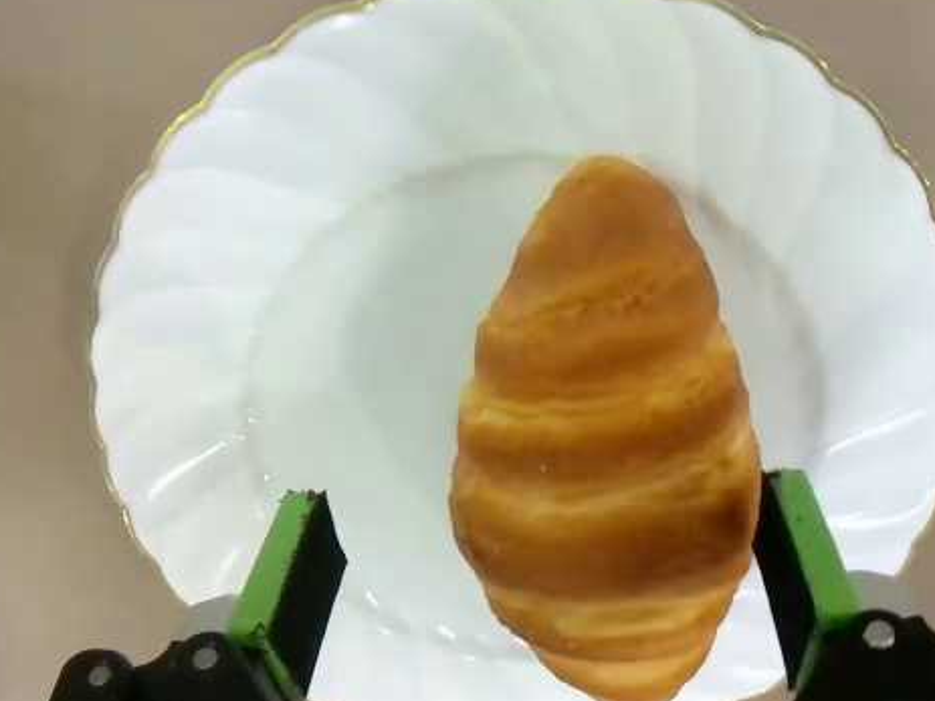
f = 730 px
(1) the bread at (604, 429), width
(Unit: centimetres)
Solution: It measures about 6.3 centimetres.
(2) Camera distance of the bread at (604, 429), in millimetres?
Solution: Roughly 136 millimetres from the viewpoint.
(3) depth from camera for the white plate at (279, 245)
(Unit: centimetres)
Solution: It's roughly 15.5 centimetres from the lens.
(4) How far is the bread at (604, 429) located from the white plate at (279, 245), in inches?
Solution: Around 3.2 inches.
